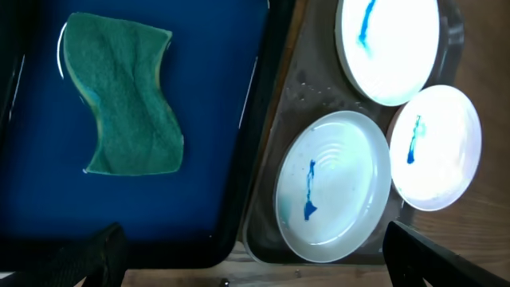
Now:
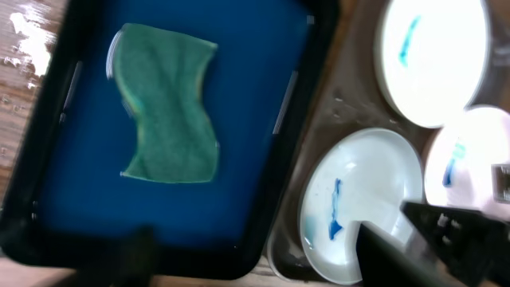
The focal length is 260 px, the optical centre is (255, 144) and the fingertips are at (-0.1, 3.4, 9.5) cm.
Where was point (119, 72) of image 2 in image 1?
[69, 65]
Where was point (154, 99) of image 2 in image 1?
[110, 90]
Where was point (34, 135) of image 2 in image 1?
out of view
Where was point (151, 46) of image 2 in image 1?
[100, 35]
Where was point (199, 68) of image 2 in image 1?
[156, 57]
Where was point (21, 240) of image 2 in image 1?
out of view
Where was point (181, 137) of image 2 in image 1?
[143, 128]
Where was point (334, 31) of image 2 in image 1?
[292, 14]
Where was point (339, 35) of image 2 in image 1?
[298, 17]
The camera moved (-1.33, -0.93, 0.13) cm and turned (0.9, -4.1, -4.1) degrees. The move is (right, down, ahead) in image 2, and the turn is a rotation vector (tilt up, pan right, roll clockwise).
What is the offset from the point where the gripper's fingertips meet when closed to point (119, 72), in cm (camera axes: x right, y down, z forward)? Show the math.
Match in image 1: (69, 65)
Lens distortion: small, but the parallax is too slight for a reliable depth
Estimated depth ≈ 18.2 cm
Right of the camera = (x - centre x) * depth / focal length = (119 - 255) * 18.2 / 260 = -9.5 cm
Down from the camera = (y - centre y) * depth / focal length = (72 - 144) * 18.2 / 260 = -5.0 cm
Offset = (right, down, depth) - fingertips = (-9.5, -5.0, 18.2) - (-0.1, 3.4, 9.5) = (-9.4, -8.4, 8.7) cm
Between the fingers? no
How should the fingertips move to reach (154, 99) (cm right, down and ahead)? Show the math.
Match in image 1: (110, 90)
Lens distortion: small, but the parallax is too slight for a reliable depth
Estimated depth ≈ 19.3 cm
Right of the camera = (x - centre x) * depth / focal length = (154 - 255) * 19.3 / 260 = -7.5 cm
Down from the camera = (y - centre y) * depth / focal length = (99 - 144) * 19.3 / 260 = -3.3 cm
Offset = (right, down, depth) - fingertips = (-7.5, -3.3, 19.3) - (-0.1, 3.4, 9.5) = (-7.4, -6.7, 9.8) cm
Between the fingers? no
